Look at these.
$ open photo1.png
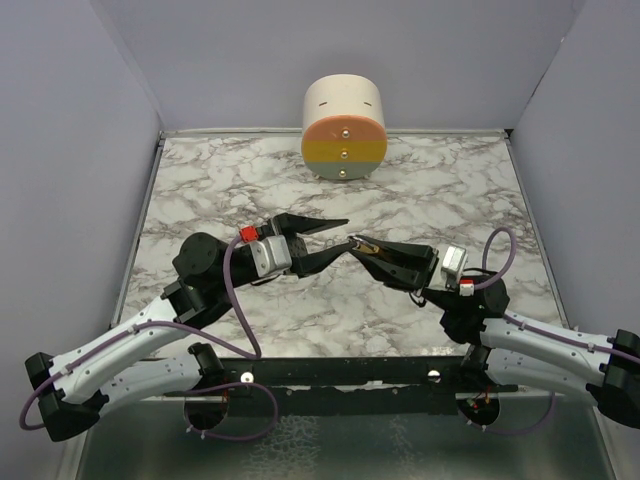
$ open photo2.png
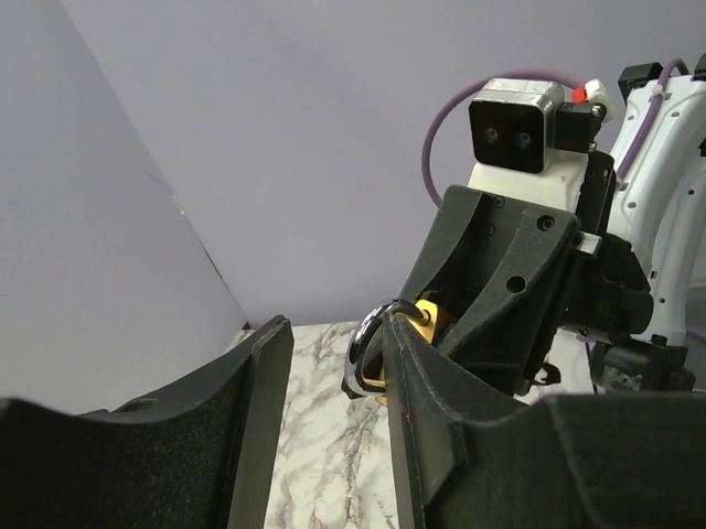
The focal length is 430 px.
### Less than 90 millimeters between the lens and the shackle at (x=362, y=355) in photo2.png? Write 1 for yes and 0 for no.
0

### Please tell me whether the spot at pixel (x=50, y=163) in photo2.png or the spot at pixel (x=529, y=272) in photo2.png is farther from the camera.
spot at pixel (x=50, y=163) in photo2.png

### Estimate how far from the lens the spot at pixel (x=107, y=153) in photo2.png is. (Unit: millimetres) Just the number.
795

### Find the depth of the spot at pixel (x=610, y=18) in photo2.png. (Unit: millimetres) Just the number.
556

